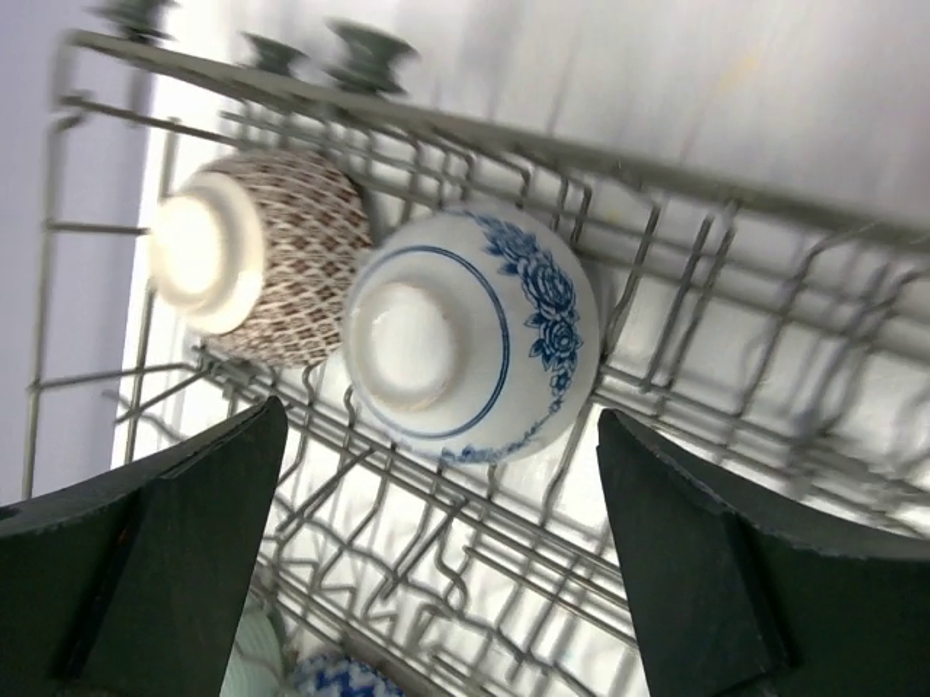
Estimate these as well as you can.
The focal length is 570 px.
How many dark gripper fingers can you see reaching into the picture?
There are two dark gripper fingers.

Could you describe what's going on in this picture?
A gripper with two dark fingers is held over a grey wire rack. Two patterned bowls rest on their sides in the rack, one white with blue flowers and the other brown and cream. More rounded pieces, one pale green and one blue and white, are partly visible near the bottom edge.

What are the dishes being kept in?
A wire dish rack

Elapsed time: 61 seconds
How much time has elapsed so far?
So far, 61 seconds have elapsed.

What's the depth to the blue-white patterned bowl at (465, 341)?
20.6 centimetres

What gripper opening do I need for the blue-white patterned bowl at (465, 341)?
10.4 centimetres

